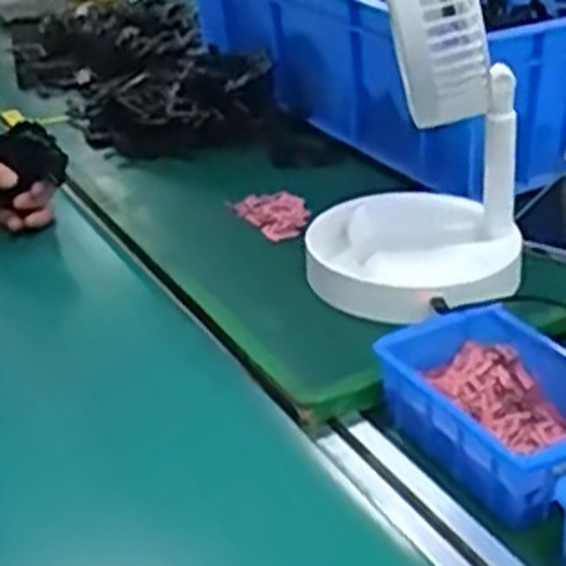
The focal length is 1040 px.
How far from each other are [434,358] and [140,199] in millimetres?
350

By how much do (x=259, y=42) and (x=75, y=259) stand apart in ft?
1.005

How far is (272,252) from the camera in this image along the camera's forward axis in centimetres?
82.4

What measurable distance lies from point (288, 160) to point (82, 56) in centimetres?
37.8

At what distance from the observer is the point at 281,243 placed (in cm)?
82.5

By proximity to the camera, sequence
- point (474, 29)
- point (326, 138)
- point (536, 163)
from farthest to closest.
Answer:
point (326, 138)
point (536, 163)
point (474, 29)

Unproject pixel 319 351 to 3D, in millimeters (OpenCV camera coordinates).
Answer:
(27, 51, 783)

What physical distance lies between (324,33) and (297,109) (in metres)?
0.081

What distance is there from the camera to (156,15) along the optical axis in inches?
48.12

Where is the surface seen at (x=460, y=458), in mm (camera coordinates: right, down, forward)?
(98, 97, 579)

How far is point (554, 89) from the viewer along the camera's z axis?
807mm

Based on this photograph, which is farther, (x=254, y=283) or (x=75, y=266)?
(x=75, y=266)

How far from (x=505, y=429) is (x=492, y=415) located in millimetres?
12

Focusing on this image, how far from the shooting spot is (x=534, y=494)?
1.815 ft

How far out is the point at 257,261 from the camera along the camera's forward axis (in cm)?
82.7

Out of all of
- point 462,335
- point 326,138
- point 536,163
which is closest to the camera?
point 462,335

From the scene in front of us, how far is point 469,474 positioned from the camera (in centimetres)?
57.6

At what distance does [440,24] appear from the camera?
59.5 cm

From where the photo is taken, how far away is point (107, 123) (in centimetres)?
105.7

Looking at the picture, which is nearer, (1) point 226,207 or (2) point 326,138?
(1) point 226,207

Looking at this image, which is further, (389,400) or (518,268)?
(518,268)

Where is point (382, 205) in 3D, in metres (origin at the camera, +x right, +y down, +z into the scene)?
(0.078, -0.061, 0.809)

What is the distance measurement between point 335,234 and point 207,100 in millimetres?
264
